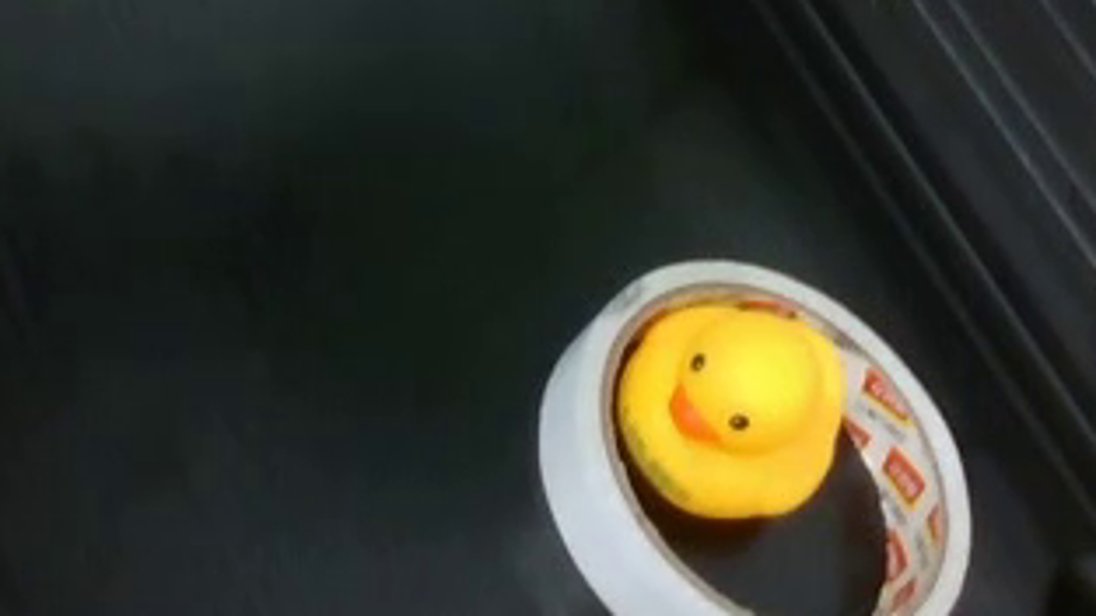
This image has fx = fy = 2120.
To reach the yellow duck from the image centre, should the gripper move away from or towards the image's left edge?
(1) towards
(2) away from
(2)
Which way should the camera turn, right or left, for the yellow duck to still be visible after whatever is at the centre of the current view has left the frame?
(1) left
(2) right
(2)
